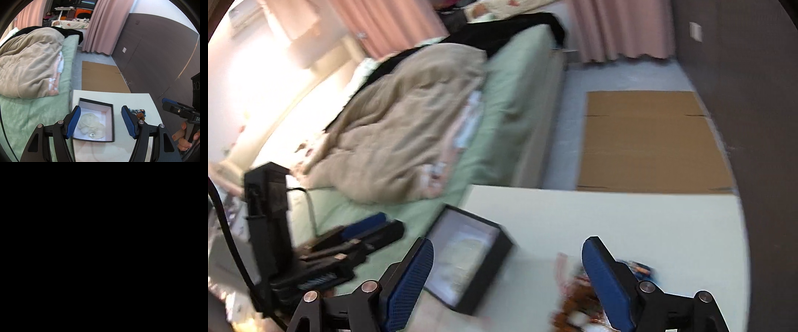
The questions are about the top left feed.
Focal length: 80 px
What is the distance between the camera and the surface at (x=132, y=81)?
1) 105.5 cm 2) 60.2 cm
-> 1
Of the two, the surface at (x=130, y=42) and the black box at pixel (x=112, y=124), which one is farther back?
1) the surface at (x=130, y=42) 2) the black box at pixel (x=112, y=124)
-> 1
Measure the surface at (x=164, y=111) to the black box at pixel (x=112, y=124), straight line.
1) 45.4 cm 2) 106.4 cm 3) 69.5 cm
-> 3
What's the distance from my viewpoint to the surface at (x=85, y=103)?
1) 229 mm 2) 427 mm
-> 1
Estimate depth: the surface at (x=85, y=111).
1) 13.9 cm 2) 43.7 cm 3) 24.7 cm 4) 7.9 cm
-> 3
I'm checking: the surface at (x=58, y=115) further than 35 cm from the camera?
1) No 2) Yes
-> 1
